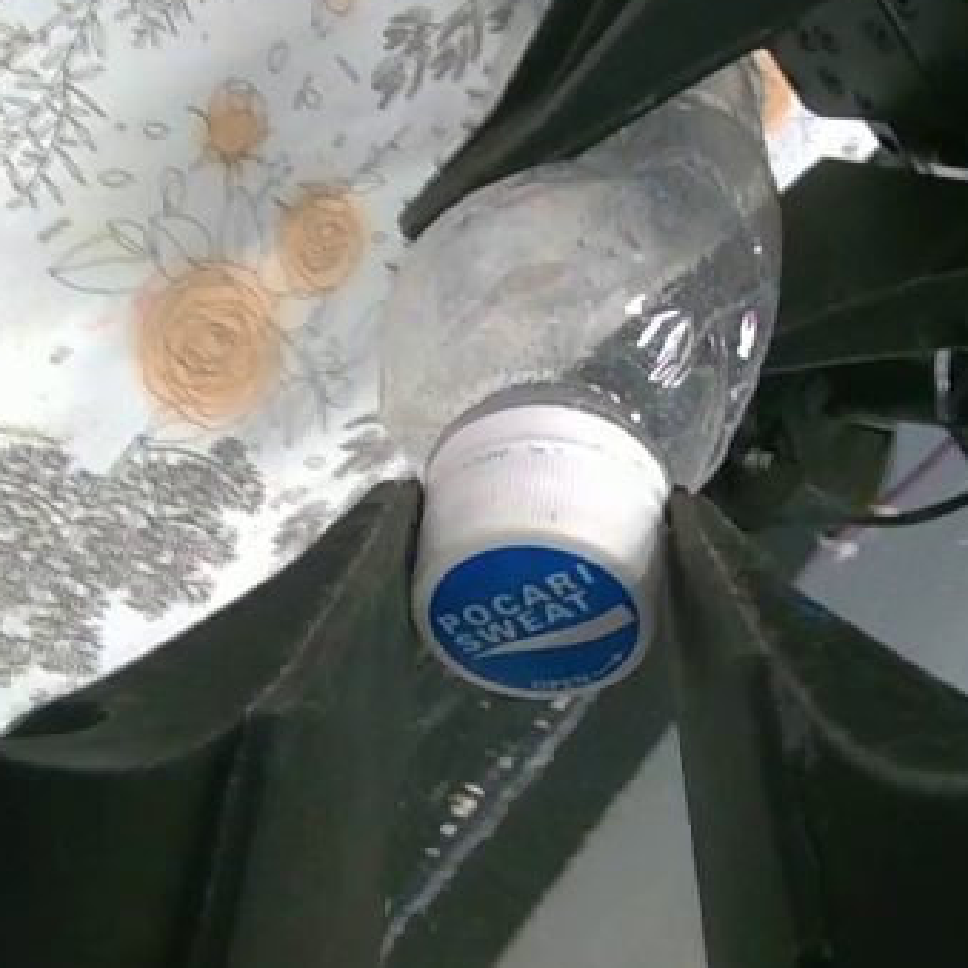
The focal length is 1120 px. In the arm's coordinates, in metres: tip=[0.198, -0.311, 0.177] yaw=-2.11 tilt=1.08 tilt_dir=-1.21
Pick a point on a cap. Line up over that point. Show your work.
Cap: at (541, 532)
Spot straight below the gripper: (26, 405)
Offset right in the image ≈ -0.020 m (measured parallel to the ground, though from here the point appears right of the landing spot)
Offset up in the image ≈ 0.004 m
Image right, in the arm's axes = (cos(yaw), sin(yaw)) = (cos(-2.11), sin(-2.11)) = (-0.513, -0.858)
Image up, in the arm's axes = (-sin(yaw), cos(yaw)) = (0.858, -0.513)
Move = offset right × image right + offset up × image up = -0.020 × (-0.513, -0.858) + 0.004 × (0.858, -0.513) = (0.014, 0.015) m
New position = tip + move = (0.198, -0.311) + (0.014, 0.015) = (0.212, -0.296) m
Length of the move = √(0.014² + 0.015²) = 0.021 m
Already lined up (within 0.02 m)? 0.021 ≥ 0.02, so no
